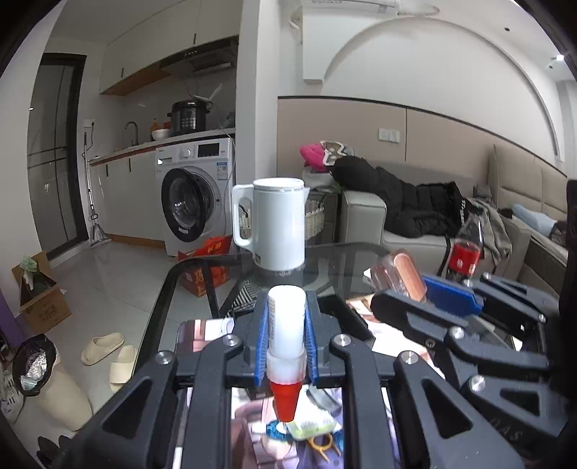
Query: What's farther from the viewpoint: pixel (256, 349) or pixel (195, 171)?
Result: pixel (195, 171)
Query: Checking: how far is pixel (141, 95) from my camera right now? Give it in m. Digits only.
Result: 1.68
Query: How much depth separates pixel (302, 401) from pixel (122, 209)? Give it in m. Digits only.
Result: 1.44
